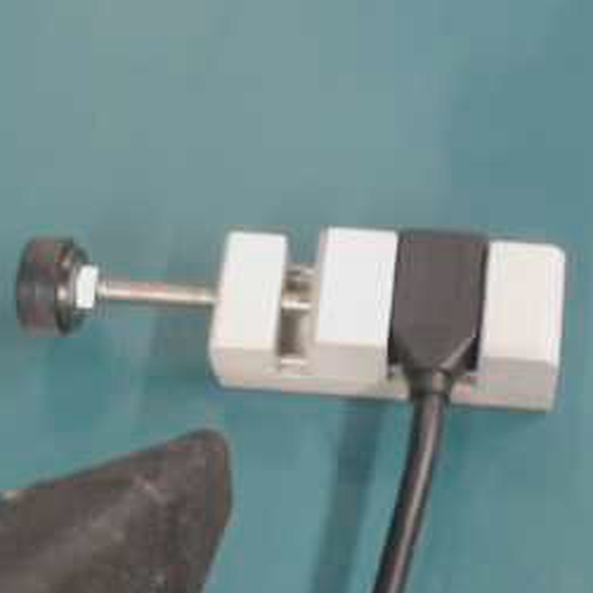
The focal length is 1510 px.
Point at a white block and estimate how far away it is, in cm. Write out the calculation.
Position in the image: (353, 275)
Opposite edges: (345, 382), (357, 229)
Span in the image = sqrt((357 - 345)^2 + (382 - 229)^2) = 153 px
True span: about 2.8 cm
Depth = focal length * true span / span in the image = 1510 * 2.8 / 153 = 27.6 cm
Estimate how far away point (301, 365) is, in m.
0.272
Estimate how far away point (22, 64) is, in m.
0.316
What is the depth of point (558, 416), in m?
0.286
